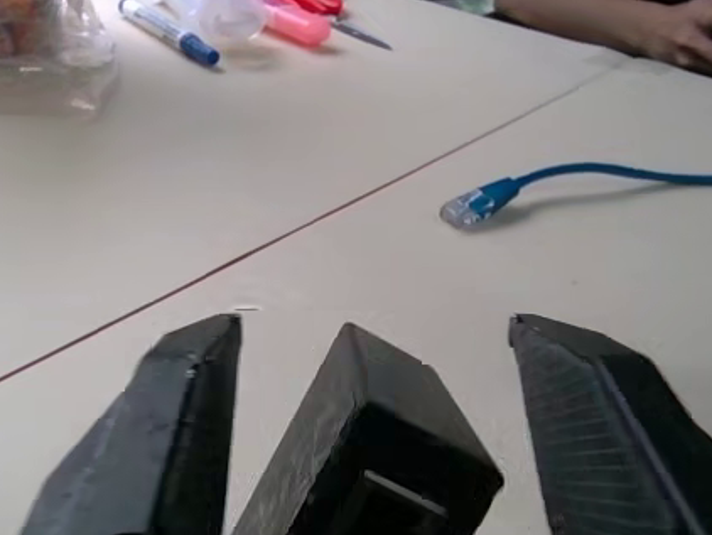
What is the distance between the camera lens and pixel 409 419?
81 millimetres

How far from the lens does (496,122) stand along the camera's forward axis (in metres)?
0.36

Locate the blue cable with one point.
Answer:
[687,181]

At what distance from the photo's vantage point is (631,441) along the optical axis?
0.07m

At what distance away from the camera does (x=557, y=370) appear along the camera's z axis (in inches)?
3.31

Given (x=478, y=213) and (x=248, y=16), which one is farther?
(x=248, y=16)

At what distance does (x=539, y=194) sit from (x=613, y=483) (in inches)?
9.06

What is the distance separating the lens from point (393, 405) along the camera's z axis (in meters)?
0.08

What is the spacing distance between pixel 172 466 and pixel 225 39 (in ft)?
1.23

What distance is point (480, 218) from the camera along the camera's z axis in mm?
260

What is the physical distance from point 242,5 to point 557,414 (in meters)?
0.38

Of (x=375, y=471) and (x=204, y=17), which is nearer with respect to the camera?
(x=375, y=471)

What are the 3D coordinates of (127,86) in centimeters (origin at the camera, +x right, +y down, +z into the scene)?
(-10.9, -8.6, 31.4)

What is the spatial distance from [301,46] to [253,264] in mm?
250

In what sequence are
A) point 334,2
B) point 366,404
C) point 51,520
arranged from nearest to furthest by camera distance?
point 51,520 → point 366,404 → point 334,2

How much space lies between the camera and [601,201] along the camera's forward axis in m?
0.29

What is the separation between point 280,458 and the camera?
0.345 feet

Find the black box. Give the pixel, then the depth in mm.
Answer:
(356,512), 82 mm

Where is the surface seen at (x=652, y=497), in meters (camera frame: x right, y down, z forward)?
(0.028, 0.022, 0.064)
